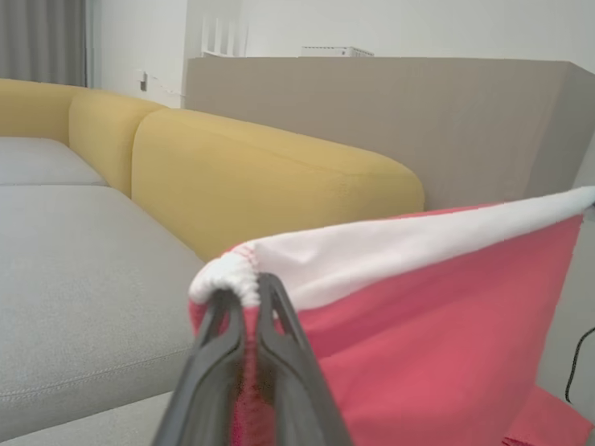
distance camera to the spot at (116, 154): 161.3 cm
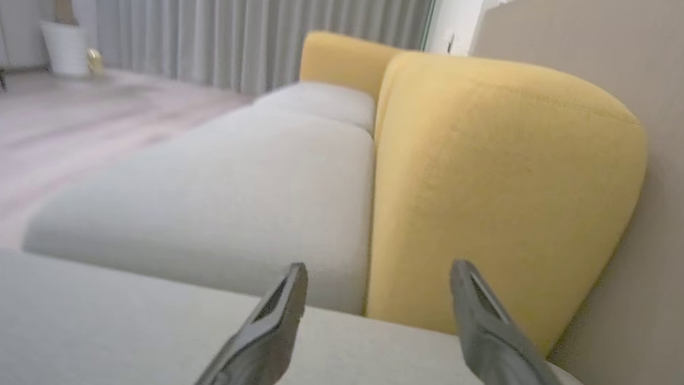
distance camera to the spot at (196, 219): 60.1 cm
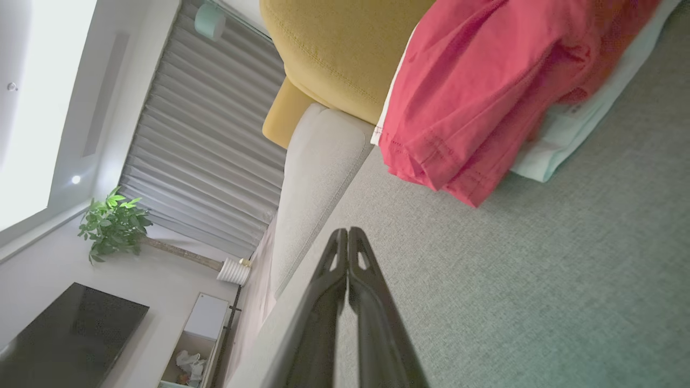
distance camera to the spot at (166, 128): 341.0 cm
